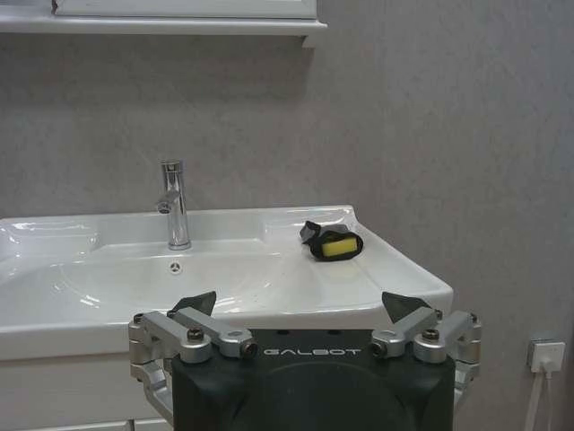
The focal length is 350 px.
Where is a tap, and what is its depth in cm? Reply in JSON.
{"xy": [170, 204], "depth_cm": 65.5}
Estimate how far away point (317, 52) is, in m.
0.784
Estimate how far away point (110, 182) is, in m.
0.795
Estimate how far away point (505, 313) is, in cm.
96.0
